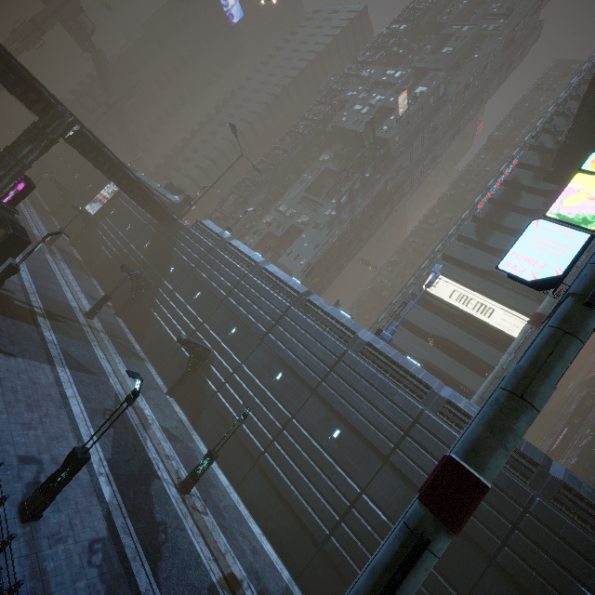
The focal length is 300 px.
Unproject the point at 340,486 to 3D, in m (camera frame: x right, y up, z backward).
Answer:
(2.54, -11.12, -17.48)

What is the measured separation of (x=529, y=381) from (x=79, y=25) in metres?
83.2

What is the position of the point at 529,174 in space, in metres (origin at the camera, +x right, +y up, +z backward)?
(26.92, 14.30, -34.53)

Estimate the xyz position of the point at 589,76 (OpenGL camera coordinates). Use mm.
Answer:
(36825, 27809, -37469)

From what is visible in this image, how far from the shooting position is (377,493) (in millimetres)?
16891

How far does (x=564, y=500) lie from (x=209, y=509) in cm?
1790

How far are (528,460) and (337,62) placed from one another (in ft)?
292

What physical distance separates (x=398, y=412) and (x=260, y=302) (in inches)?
533

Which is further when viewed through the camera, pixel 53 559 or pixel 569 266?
pixel 53 559

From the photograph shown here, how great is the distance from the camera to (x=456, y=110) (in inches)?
2121

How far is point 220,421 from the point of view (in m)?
22.2

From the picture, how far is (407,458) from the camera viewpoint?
1698cm

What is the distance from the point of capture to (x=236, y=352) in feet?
79.9

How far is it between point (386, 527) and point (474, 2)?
277 feet

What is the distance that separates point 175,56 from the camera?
3007 inches

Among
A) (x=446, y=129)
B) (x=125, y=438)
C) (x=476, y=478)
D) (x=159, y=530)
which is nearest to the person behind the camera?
(x=476, y=478)

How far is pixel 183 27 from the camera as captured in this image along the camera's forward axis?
245ft

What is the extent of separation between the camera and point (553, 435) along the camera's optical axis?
41.4 meters

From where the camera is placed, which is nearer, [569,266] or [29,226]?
[569,266]

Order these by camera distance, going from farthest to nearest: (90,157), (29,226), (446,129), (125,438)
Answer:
(446,129) > (29,226) > (90,157) > (125,438)

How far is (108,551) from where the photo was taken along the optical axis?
1058cm

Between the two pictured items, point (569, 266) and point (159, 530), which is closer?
point (569, 266)

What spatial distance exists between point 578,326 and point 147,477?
1810 cm
